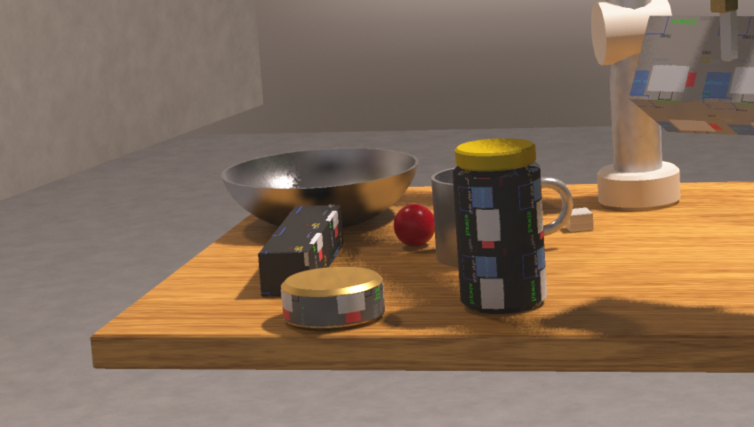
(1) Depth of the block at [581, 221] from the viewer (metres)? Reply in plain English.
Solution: The depth is 2.17m.
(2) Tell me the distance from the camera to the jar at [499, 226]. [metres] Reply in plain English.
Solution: Roughly 1.89m from the viewpoint.
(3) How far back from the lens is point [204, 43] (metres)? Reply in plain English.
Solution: I'd estimate 7.13m.
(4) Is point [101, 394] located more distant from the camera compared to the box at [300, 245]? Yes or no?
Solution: Yes.
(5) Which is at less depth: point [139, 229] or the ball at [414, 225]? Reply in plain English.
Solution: That's the ball at [414, 225].
